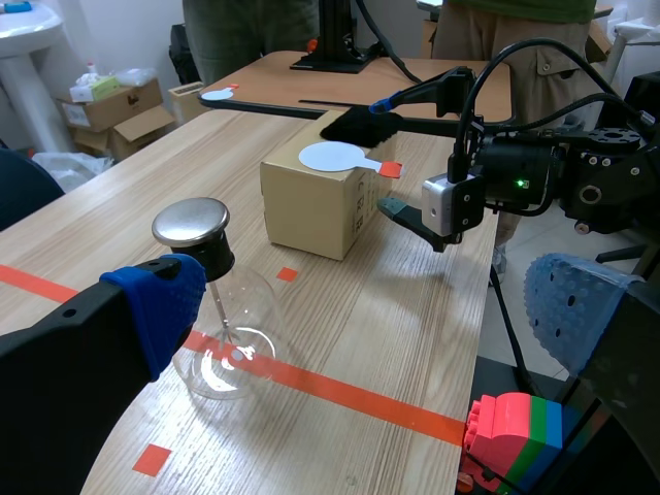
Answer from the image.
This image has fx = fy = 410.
In camera coordinates, the flask located at [222, 344] has a depth of 12 in.
distance from the flask located at [222, 344] to the point at [153, 76] is roughly 89 in
The distance from the camera to the coloured toy block located at [509, 427] is 10 in.
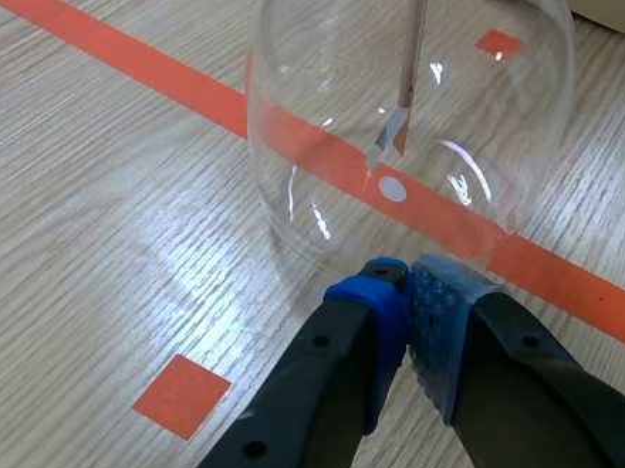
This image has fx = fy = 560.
In camera coordinates, the point at [50, 392] has a depth of 6 in.
distance from the point at [43, 141] to the point at [50, 392] is roughly 4 in
The distance from the camera to the point at [401, 424] is 6 in.
